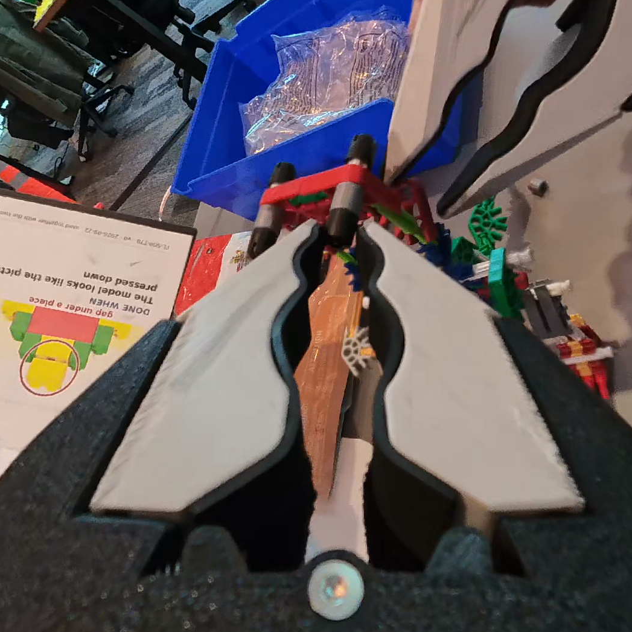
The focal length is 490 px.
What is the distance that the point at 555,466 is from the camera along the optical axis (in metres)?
0.068

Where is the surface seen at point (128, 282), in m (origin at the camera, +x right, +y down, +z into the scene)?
(-0.105, -0.021, 0.282)

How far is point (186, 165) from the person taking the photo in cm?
51.7

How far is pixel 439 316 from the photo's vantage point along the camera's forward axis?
9.5 cm

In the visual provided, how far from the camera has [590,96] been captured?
0.135m

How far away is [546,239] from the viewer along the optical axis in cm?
31.5

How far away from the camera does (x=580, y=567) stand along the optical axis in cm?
5.7

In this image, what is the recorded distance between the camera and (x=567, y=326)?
225 mm

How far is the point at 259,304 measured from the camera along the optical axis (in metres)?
0.100

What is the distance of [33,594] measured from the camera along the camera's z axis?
2.34 inches
